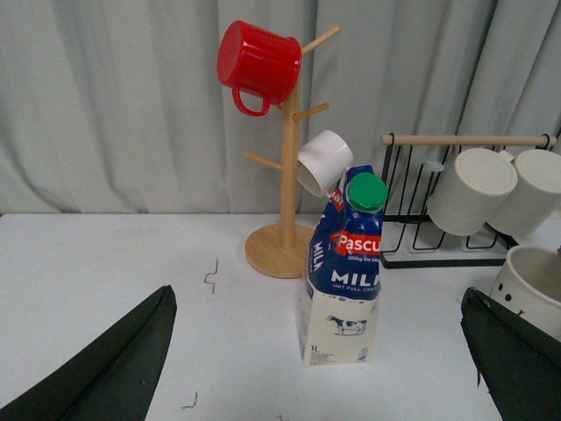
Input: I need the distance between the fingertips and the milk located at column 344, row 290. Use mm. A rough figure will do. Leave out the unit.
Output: 205
